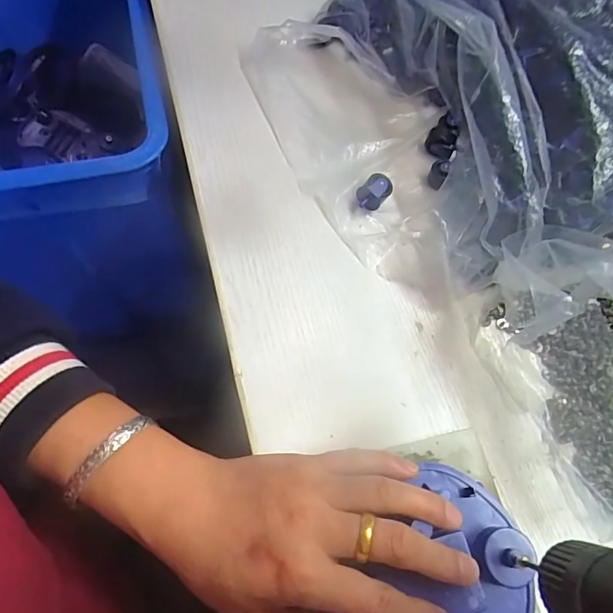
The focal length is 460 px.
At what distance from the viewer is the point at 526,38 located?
1.156 ft

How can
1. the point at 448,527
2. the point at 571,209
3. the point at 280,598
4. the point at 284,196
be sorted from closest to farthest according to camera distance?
the point at 280,598
the point at 448,527
the point at 571,209
the point at 284,196

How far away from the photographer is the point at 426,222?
348 mm

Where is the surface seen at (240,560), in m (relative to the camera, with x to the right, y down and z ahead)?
(-0.031, 0.119, 0.216)

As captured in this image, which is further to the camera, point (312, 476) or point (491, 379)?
point (491, 379)

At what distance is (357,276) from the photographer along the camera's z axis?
33.1 cm

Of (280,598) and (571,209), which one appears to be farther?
(571,209)

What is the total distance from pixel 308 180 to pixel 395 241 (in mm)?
84

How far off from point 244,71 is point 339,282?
208 mm

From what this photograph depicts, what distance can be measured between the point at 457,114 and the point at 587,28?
10.0cm

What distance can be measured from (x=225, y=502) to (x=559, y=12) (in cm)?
40.0

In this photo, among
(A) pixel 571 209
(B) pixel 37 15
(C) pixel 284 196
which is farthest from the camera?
(B) pixel 37 15

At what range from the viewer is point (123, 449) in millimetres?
250

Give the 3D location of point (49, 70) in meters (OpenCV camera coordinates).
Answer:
(-0.442, -0.406, 0.793)

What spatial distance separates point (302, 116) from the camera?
38.2 centimetres

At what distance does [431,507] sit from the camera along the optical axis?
23.1cm

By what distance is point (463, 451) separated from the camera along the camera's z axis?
28.0 cm

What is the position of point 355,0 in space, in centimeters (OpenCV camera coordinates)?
(4.0, -25.2, 37.8)

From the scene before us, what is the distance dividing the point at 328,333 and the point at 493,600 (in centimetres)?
17.4

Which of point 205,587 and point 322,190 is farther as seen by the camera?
point 322,190

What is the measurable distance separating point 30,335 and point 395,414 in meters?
0.226

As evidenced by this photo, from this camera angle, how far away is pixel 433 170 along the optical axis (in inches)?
14.26

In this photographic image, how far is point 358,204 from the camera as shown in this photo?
13.61 inches
